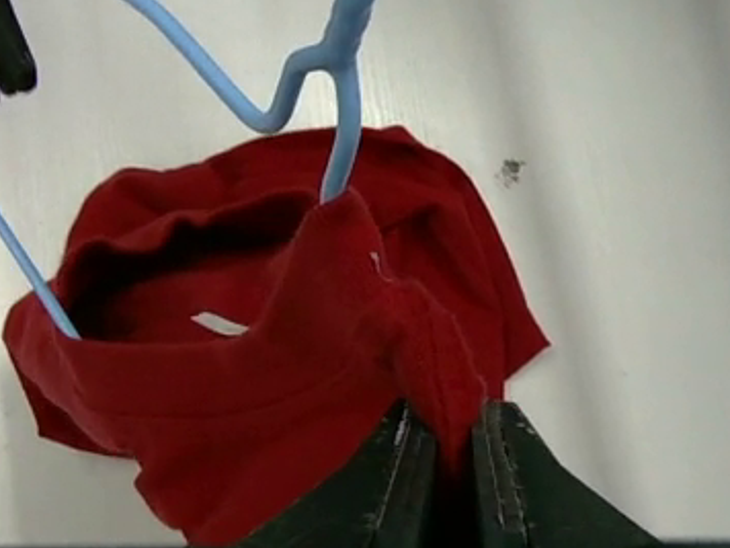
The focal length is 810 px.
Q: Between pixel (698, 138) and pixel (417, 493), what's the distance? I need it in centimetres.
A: Approximately 49.6 cm.
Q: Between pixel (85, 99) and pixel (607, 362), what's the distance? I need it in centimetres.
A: Approximately 33.3 cm.
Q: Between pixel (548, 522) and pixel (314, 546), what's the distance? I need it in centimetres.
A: Approximately 2.5 cm.
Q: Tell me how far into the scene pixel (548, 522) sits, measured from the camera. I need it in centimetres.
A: Approximately 8.3 cm.
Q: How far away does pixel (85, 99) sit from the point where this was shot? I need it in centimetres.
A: Approximately 46.2 cm.
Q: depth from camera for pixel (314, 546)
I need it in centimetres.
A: Approximately 7.8 cm.
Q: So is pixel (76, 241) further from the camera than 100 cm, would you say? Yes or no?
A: No.
